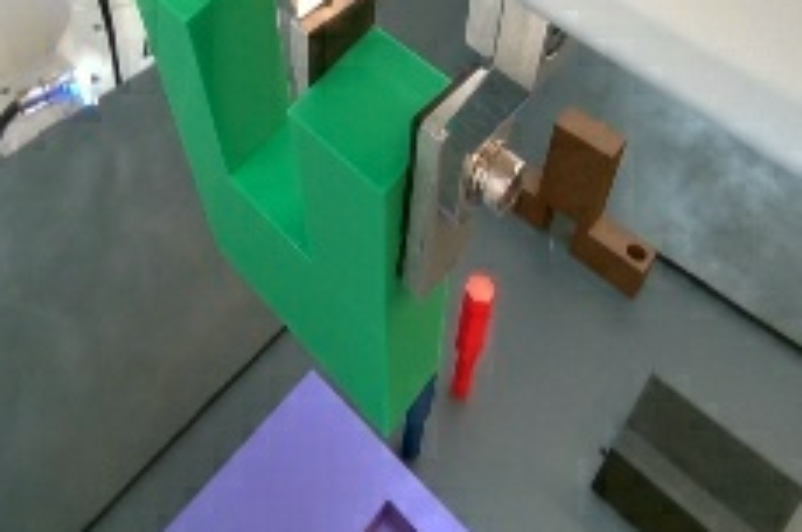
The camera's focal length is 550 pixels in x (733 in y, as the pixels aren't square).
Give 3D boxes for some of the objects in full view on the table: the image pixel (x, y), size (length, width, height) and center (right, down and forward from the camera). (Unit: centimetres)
- red peg: [478, 295], [2.2, 2.0, 10.0], [5.5, 6.1, 45.6] cm

